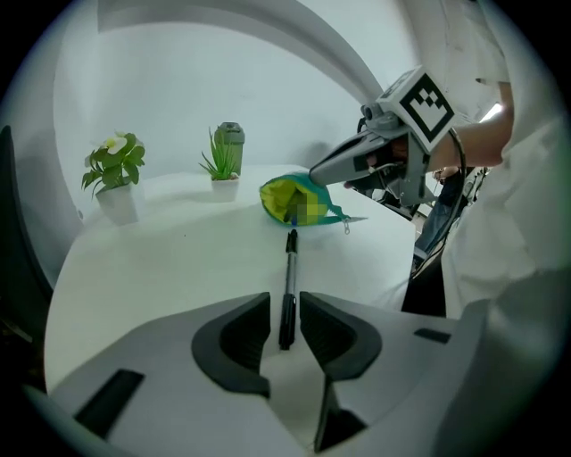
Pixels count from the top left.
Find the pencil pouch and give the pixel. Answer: (297, 201)
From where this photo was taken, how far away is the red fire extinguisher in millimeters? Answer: No red fire extinguisher visible.
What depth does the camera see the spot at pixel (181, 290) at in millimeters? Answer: 104
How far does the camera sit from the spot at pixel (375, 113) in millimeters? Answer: 113
